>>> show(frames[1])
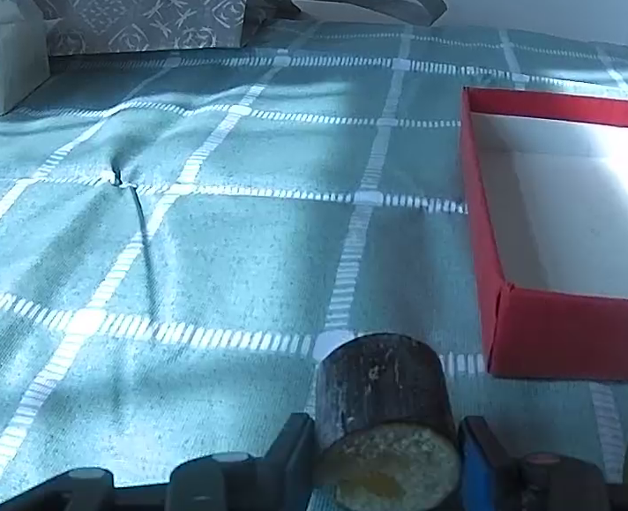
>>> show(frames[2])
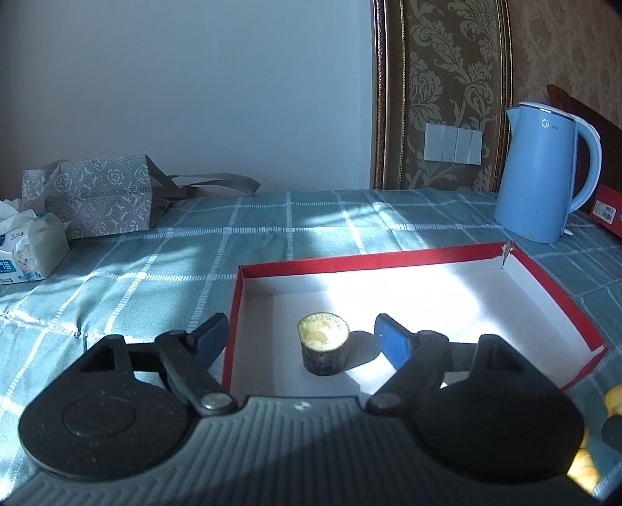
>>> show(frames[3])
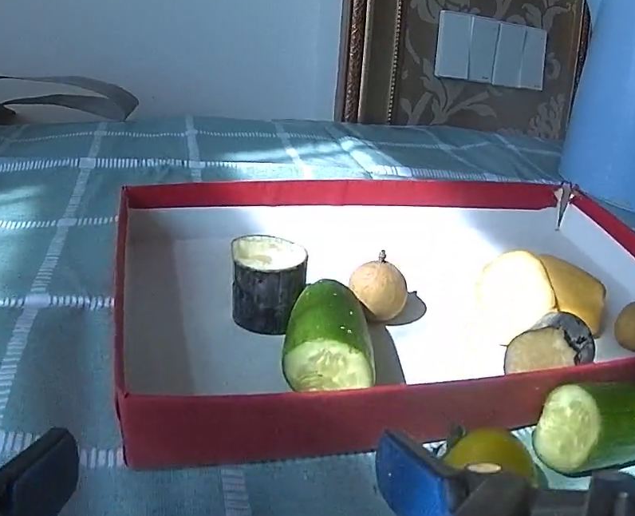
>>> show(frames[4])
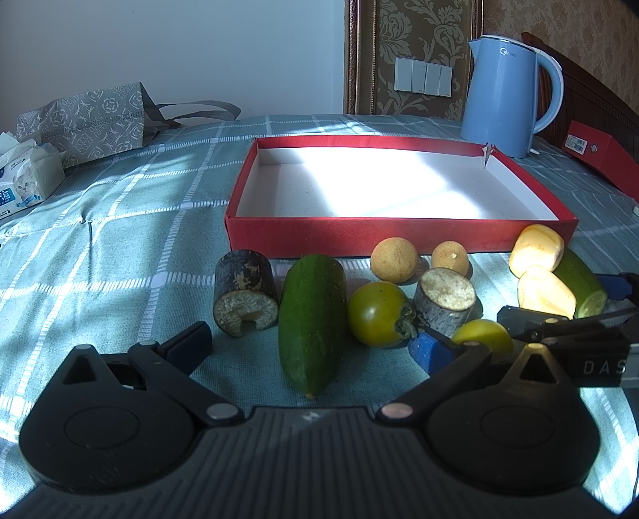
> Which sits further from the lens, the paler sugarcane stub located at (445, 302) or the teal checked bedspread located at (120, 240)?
Farther: the teal checked bedspread
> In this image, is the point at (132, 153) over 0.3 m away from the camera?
yes
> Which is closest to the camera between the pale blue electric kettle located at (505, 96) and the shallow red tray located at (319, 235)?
That would be the shallow red tray.
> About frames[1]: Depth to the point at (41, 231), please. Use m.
0.28 m or so.
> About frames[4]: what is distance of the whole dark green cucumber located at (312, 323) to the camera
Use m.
The depth is 0.13 m.
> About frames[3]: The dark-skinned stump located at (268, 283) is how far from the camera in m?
0.26 m from the camera.
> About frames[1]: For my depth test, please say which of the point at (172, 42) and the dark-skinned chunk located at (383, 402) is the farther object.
Probably the point at (172, 42).
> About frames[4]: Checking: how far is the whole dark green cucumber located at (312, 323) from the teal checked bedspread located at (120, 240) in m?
~0.20 m
